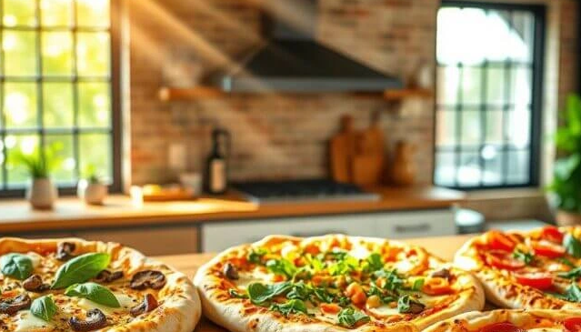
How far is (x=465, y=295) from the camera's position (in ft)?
7.24

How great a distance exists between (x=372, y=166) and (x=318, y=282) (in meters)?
3.26

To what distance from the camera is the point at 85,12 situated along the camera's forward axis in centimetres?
501

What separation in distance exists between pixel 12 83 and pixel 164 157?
90cm

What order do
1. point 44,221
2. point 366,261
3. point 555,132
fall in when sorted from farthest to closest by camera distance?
1. point 555,132
2. point 44,221
3. point 366,261

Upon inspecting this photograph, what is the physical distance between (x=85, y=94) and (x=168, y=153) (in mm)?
556

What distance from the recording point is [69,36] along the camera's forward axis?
16.3 ft

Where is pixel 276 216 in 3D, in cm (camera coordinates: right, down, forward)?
(-7, 26, 457)

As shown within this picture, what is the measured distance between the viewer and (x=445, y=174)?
20.2ft

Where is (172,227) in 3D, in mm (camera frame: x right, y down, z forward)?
(-577, 302, 4412)

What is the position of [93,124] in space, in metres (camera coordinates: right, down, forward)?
(-1.10, -0.23, 5.09)

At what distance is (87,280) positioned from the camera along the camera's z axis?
226cm

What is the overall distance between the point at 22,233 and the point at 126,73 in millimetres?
1230

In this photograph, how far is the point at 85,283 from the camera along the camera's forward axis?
7.21 ft

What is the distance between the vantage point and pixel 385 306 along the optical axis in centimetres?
219

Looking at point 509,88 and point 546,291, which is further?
point 509,88

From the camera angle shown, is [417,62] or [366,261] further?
[417,62]

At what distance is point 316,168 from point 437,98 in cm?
105

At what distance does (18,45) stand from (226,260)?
2.83m

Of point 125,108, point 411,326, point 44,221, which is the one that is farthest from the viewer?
point 125,108

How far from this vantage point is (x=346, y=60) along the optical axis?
4.97 metres

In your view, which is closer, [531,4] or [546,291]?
[546,291]

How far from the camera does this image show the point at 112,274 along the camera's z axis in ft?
7.64
